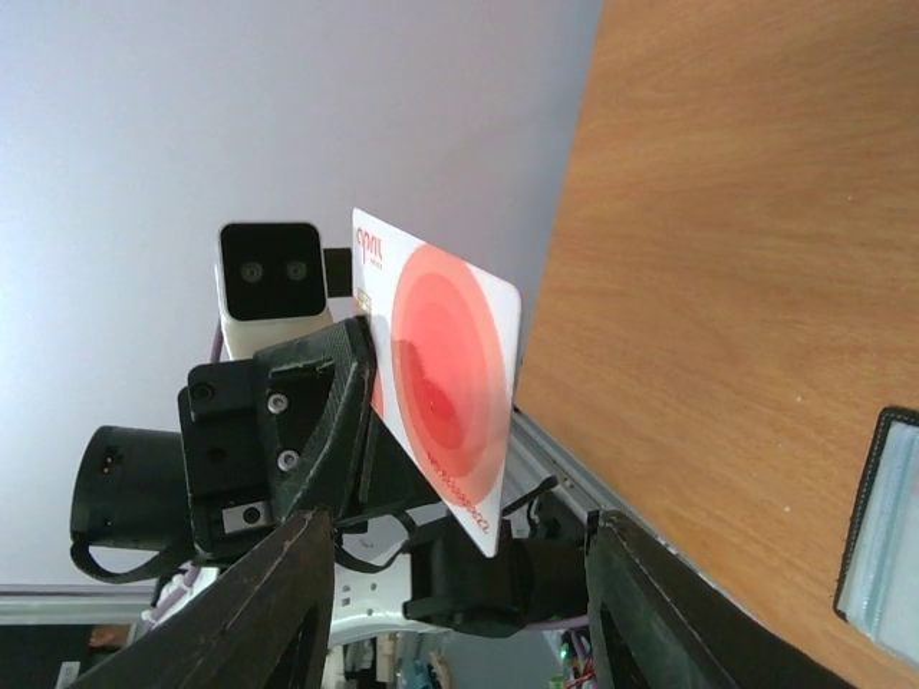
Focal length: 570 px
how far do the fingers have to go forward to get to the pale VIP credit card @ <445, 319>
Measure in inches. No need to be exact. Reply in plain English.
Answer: To be level with the pale VIP credit card @ <445, 319>, the gripper must still advance 1 in.
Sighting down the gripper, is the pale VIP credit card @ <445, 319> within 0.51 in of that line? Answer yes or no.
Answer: No.
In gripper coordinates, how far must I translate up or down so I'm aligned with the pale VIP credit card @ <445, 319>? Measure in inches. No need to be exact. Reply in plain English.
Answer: The up/down offset of the pale VIP credit card @ <445, 319> from the tool axis, in gripper coordinates, is 1 in up.
